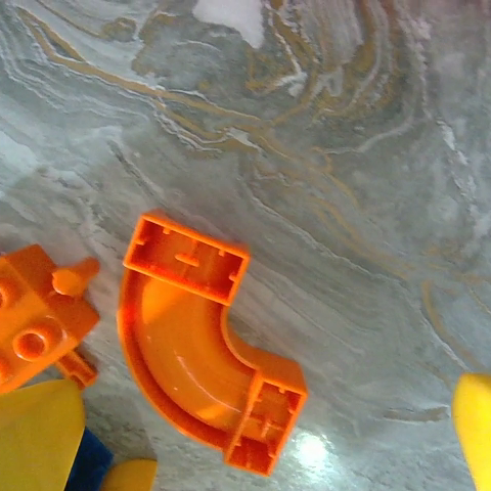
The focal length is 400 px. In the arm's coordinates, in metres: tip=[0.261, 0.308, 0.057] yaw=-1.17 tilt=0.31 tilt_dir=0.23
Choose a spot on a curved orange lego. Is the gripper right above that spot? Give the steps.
Curved orange lego: pixel (234, 396)
Spot straight below the gripper: (260, 335)
Error right in the image: about -0.008 m
Error up in the image: about -0.015 m
Image right, in the arm's axes = (cos(yaw), sin(yaw)) = (cos(-1.17), sin(-1.17)) = (0.390, -0.921)
Image up, in the arm's axes = (-sin(yaw), cos(yaw)) = (0.921, 0.390)
Move = error right * image right + error up * image up = -0.008 * (0.390, -0.921) + (-0.015) * (0.921, 0.390) = (-0.017, 0.002) m
New position = tip + move = (0.261, 0.308) + (-0.017, 0.002) = (0.244, 0.310) m
Distance to move = sqrt((-0.017)^2 + 0.002^2) = 0.017 m
Lined up (within 0.02 m)? 0.017 < 0.02, so yes
